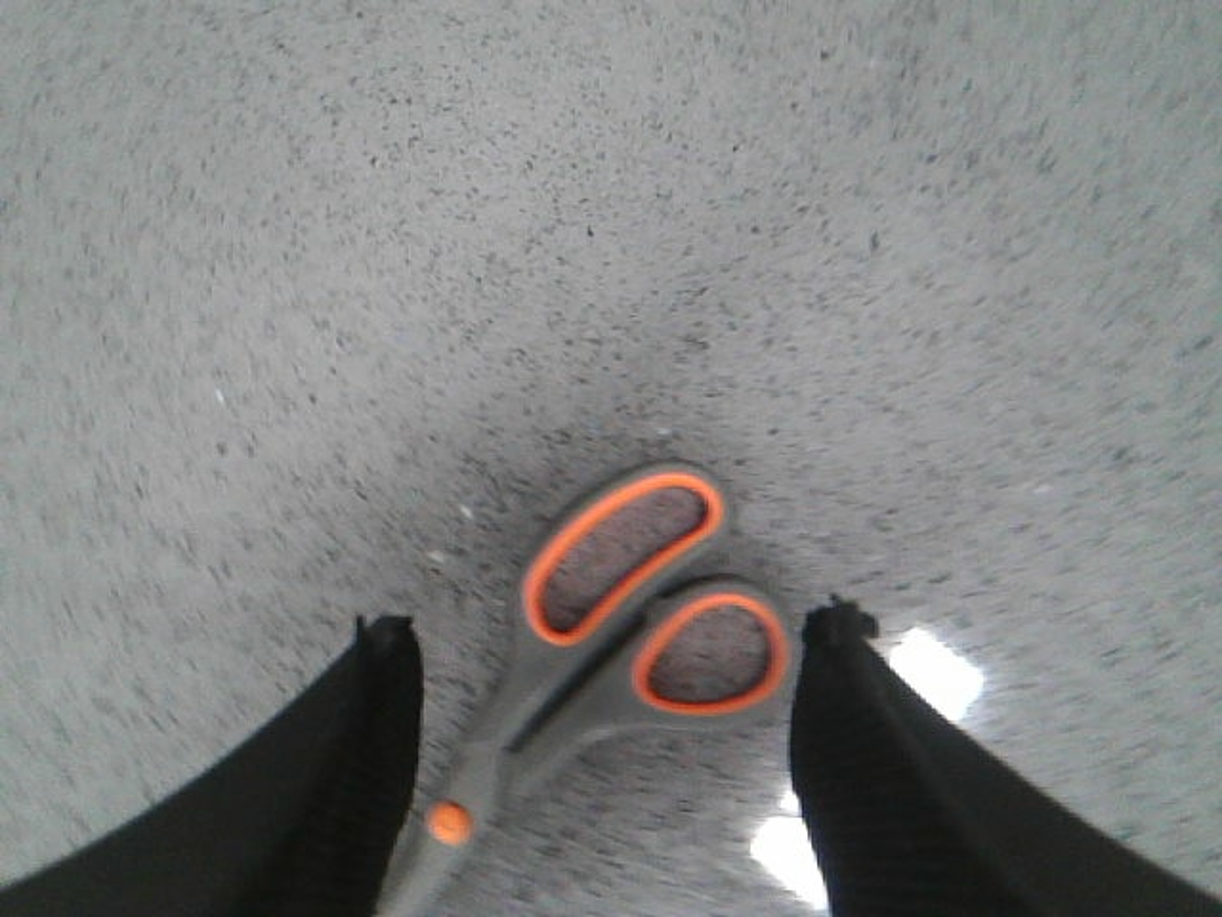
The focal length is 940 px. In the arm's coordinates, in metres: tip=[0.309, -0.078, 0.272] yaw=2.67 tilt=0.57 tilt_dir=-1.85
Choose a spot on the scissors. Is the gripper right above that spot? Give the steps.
Scissors: at (623, 623)
Spot straight below the gripper: (660, 648)
Error right in the picture ≈ -0.010 m
Error up in the picture ≈ 0.006 m
Picture right, in the arm's axes = (cos(yaw), sin(yaw)) = (cos(2.67), sin(2.67)) = (-0.891, 0.454)
Picture up, in the arm's axes = (-sin(yaw), cos(yaw)) = (-0.454, -0.891)
Move = error right × picture right + error up × picture up = -0.010 × (-0.891, 0.454) + 0.006 × (-0.454, -0.891) = (0.006, -0.010) m
Goal = tip + move = (0.309, -0.078) + (0.006, -0.010) = (0.315, -0.088) m
Length of the move = √(0.006² + (-0.010)²) = 0.012 m
Lined up (within 0.02 m)? 0.012 < 0.02, so yes
